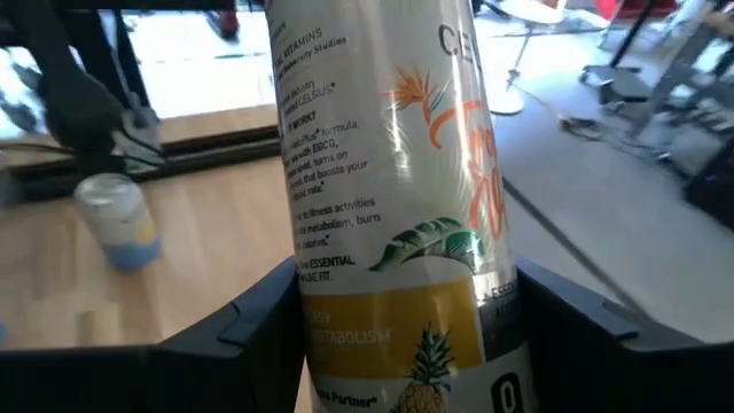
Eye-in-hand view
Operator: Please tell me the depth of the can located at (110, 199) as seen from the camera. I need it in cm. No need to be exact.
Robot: Roughly 42 centimetres.
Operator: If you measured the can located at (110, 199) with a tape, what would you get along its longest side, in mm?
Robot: About 132 millimetres.
